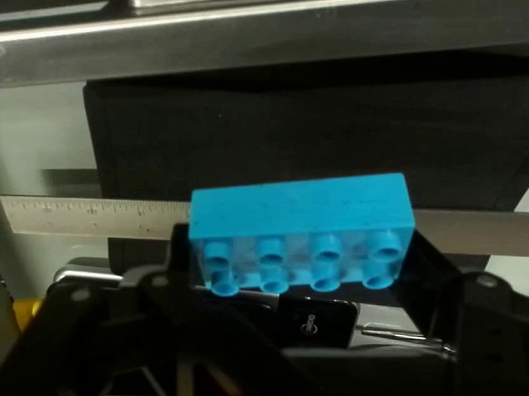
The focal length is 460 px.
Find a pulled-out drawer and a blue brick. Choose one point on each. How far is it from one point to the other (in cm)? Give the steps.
Pulled-out drawer: pixel (56, 59), depth ≈ 17.9 cm
Blue brick: pixel (301, 206), depth ≈ 14.3 cm
Difference in the image plane ≈ 10.5 cm
Depth difference = 17.9 - 14.3 = 3.6 cm
Total distance = sqrt(difference in the image plane^2 + depth difference^2) = sqrt(10.5^2 + 3.6^2) = 11.1 cm
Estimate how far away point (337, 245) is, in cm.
13.9
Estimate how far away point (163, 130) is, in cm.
21.8
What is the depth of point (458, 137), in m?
0.20
